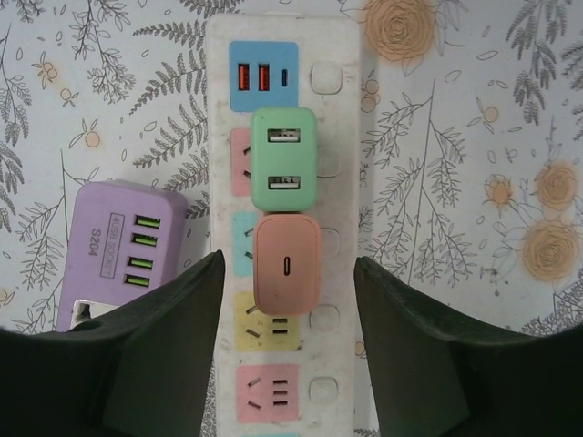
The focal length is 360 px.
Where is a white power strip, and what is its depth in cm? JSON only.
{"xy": [304, 352], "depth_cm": 19.5}
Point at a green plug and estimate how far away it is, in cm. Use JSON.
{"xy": [284, 132], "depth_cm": 13.7}
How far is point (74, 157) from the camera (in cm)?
20.3
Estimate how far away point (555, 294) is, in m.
0.236
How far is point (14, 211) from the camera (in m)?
0.204
